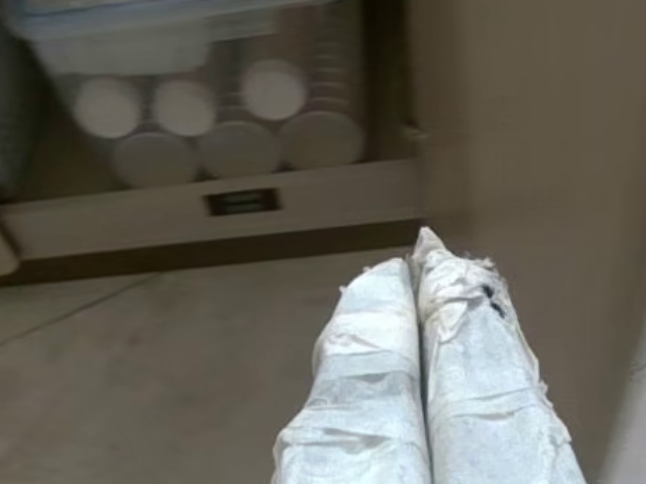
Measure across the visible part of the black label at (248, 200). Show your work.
True size ≈ 7.2 cm
Opposite edges: (206, 205), (278, 198)
Apparent size = √((278 − 206)² + (205 − 198)²) = 72 px
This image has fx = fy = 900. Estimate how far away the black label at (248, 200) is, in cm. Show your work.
Distance from the camera = focal length × true size / apparent size = 900 × 7.2 / 72 = 90.0 cm
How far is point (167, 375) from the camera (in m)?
0.882
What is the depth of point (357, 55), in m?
0.782
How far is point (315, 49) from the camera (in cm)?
76.3
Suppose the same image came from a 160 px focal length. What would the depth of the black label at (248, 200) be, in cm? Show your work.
Distance from the camera = focal length × true size / apparent size = 160 × 7.2 / 72 = 16.0 cm
